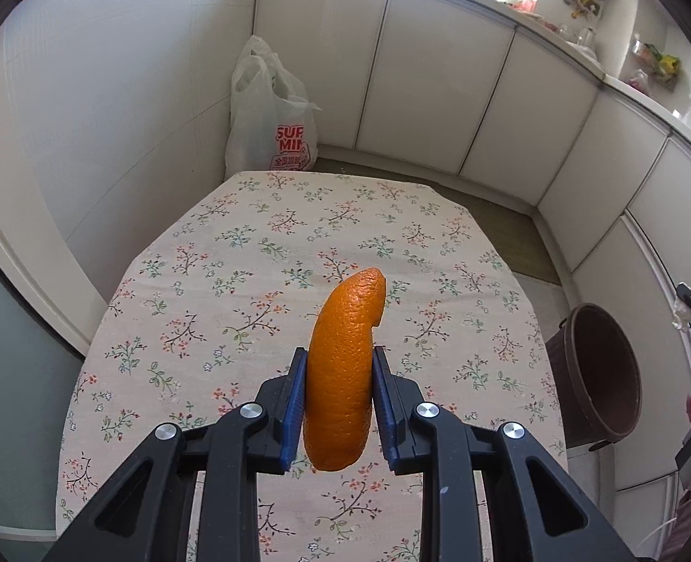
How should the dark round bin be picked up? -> Grip it firmly by the rim and keep it upright so that nothing inside spills out.
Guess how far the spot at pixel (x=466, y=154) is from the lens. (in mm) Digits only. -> 898
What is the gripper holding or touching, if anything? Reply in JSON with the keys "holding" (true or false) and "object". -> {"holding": true, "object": "long curved orange piece that looks like orange peel"}
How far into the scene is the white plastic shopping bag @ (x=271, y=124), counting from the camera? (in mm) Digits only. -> 689
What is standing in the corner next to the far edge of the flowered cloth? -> A white plastic bag
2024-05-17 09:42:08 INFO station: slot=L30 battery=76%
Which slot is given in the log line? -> The slot given in the log line is L30.
